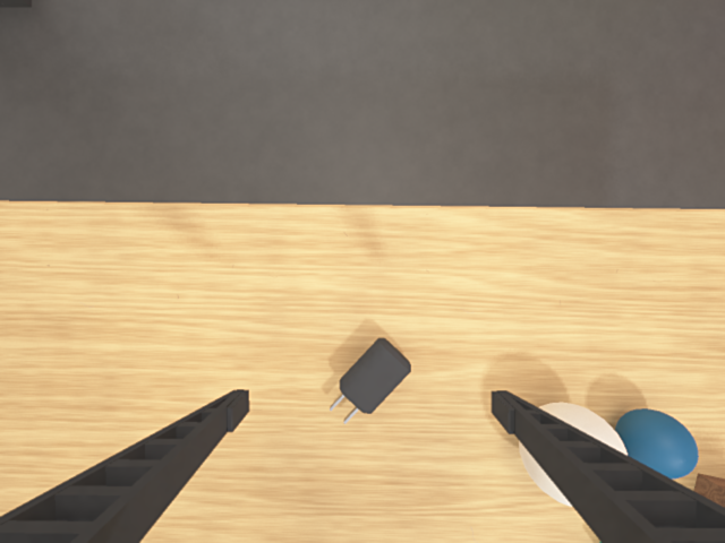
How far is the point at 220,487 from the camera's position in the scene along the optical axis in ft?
0.767

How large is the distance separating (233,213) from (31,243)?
0.145m

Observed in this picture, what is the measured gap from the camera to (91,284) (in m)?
0.234

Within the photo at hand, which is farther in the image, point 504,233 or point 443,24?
point 443,24

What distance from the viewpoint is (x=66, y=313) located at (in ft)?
0.769

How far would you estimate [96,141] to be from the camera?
0.927 meters

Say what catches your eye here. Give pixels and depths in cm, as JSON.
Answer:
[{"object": "charger", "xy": [373, 377], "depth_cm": 21.0}, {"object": "ball", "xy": [658, 441], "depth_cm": 19.6}]

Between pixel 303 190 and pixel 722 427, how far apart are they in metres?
0.872

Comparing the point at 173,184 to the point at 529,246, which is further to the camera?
the point at 173,184

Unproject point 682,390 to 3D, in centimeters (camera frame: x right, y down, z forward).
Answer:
(22.2, 8.3, 23.0)

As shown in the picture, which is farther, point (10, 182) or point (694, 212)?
point (10, 182)

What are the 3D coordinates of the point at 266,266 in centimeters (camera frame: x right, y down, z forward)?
(-6.7, -0.4, 23.3)

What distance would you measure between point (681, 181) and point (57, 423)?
1.331 m

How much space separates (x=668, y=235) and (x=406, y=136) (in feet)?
2.551

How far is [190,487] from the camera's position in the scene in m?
0.234

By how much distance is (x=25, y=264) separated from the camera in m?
0.234

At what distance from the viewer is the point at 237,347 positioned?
233 mm

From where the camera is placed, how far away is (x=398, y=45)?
917 millimetres
